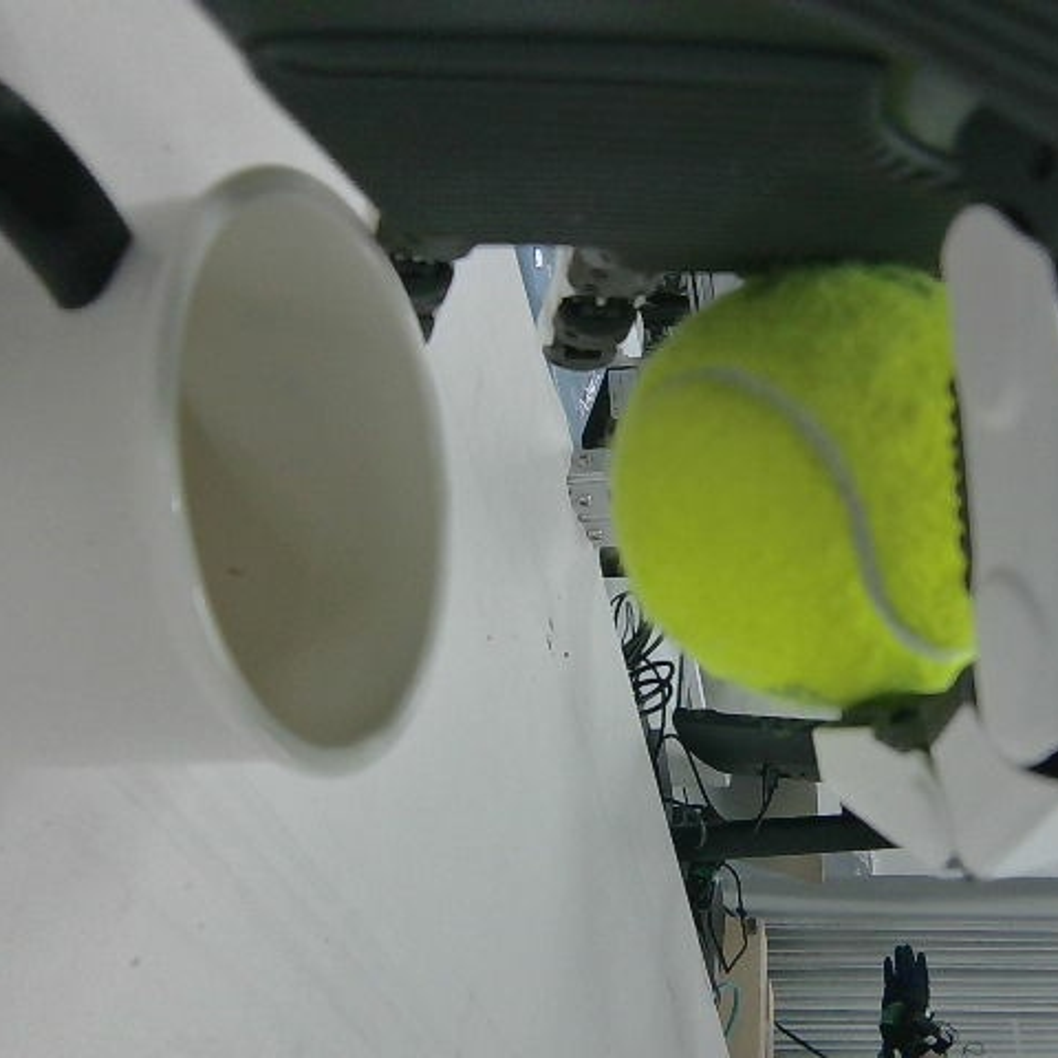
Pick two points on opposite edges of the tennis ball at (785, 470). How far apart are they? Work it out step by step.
True size ≈ 4.9 cm
Opposite edges: (770, 273), (803, 704)
Size in the image = √((803 − 770)² + (704 − 273)²) = 432 px
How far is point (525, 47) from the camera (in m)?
0.075
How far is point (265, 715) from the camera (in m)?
0.144
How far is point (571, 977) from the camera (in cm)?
62.3
